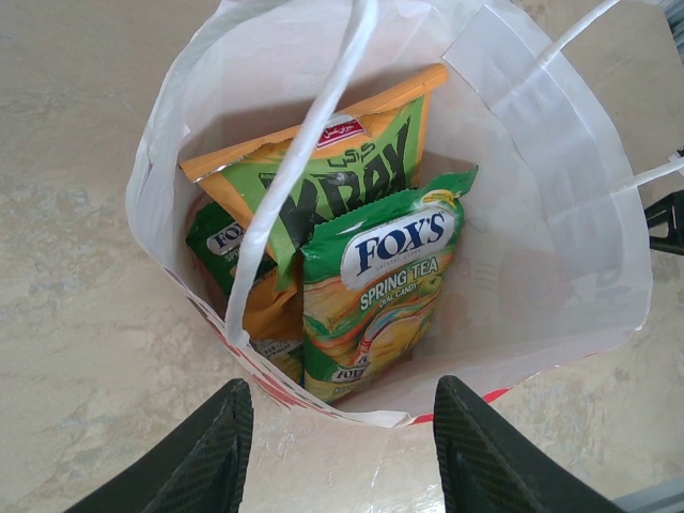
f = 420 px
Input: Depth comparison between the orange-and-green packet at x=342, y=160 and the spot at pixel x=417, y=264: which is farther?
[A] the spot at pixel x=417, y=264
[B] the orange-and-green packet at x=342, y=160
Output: [A] the spot at pixel x=417, y=264
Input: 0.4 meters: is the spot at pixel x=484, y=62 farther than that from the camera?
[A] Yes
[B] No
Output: [B] No
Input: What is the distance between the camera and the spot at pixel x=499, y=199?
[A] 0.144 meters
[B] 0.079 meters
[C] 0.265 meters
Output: [C] 0.265 meters
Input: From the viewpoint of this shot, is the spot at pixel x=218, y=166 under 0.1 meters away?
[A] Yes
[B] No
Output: [B] No
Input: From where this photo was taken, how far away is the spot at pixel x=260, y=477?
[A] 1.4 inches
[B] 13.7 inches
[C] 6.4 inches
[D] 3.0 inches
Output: [B] 13.7 inches
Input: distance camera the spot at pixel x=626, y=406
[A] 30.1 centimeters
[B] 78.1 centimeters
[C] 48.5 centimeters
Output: [C] 48.5 centimeters
